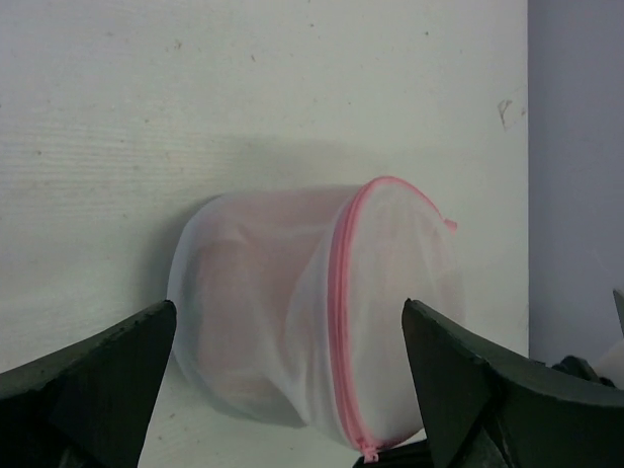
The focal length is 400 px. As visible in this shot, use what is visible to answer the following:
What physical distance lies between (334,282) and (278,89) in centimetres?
19.4

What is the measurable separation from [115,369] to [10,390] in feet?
0.10

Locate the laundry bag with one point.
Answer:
[280,309]

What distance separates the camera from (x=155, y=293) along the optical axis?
0.26 m

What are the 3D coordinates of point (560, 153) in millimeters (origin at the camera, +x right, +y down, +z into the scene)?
(413, -133, 646)

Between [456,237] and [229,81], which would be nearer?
[229,81]

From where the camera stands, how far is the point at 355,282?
198 millimetres

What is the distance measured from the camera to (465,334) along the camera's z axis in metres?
0.10

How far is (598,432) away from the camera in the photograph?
1.98 inches

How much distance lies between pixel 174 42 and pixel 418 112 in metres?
0.27

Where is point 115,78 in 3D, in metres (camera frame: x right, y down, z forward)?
(-0.121, -0.096, 0.244)

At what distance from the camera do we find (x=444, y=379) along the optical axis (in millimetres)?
104

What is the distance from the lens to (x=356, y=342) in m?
0.20

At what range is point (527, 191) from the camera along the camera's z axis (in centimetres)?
63.9

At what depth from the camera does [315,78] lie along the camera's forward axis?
0.34 meters

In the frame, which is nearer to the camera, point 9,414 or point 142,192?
point 9,414

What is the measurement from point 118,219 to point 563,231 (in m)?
0.68

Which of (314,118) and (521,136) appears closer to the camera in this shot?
(314,118)
